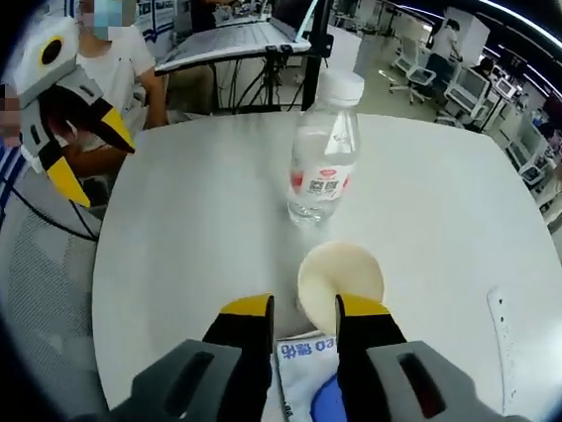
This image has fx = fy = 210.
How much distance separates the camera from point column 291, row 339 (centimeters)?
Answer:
16.6
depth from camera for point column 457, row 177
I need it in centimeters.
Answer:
32.1
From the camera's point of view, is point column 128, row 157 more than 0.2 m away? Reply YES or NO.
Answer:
YES
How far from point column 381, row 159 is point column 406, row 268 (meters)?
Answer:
0.196
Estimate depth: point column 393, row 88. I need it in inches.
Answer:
86.9
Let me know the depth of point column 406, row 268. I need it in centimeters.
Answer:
22.1
